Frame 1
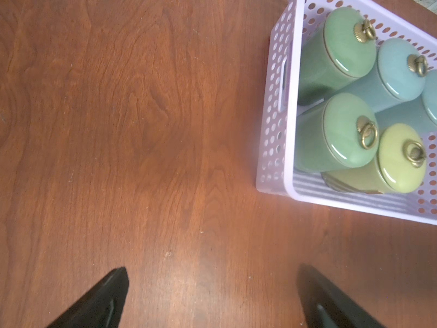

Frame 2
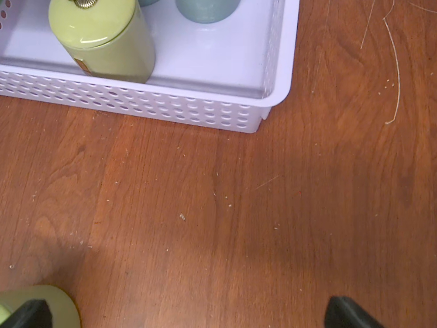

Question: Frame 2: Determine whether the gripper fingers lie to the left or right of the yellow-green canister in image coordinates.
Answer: Right.

